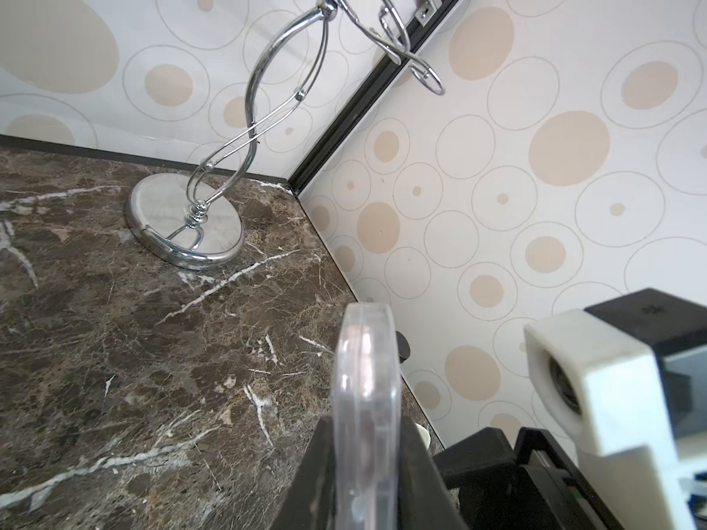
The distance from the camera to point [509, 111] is 49 centimeters.
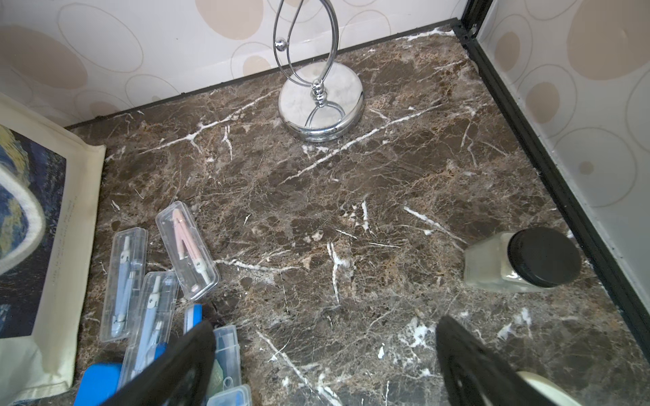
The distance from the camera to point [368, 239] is 30 centimeters.
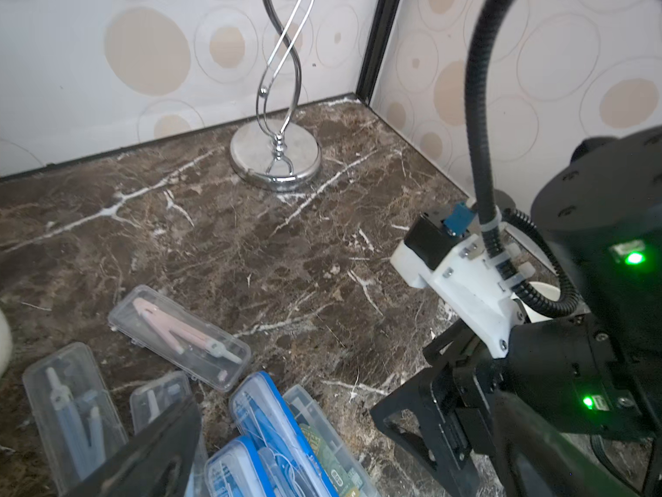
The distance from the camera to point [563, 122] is 43 centimeters.
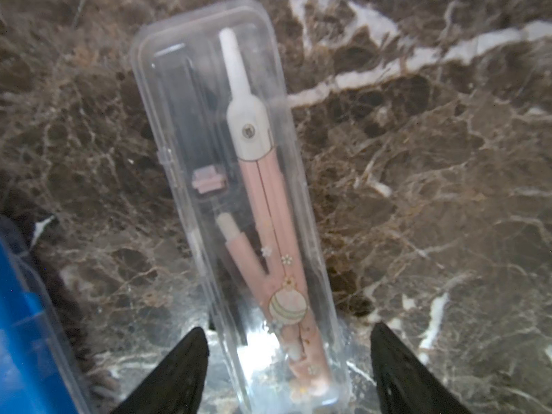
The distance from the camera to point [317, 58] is 8 centimeters.
